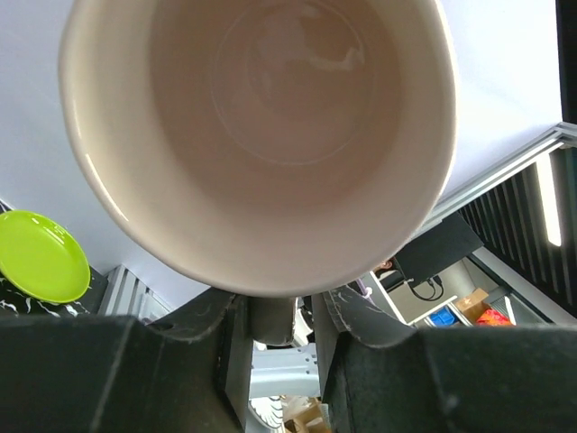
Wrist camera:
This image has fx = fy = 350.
Seen from the camera, point column 281, row 348 lies at a depth of 49.7 cm.
The range from the camera to point column 95, row 28 is 7.6 cm.
Point column 290, row 282 and point column 527, row 284 differ in depth, and the closer of them is point column 290, row 282.
Along the camera's viewing axis, point column 198, row 170 is 12.0 cm out.
Measured from the camera, point column 401, row 98 is 10.5 cm away.
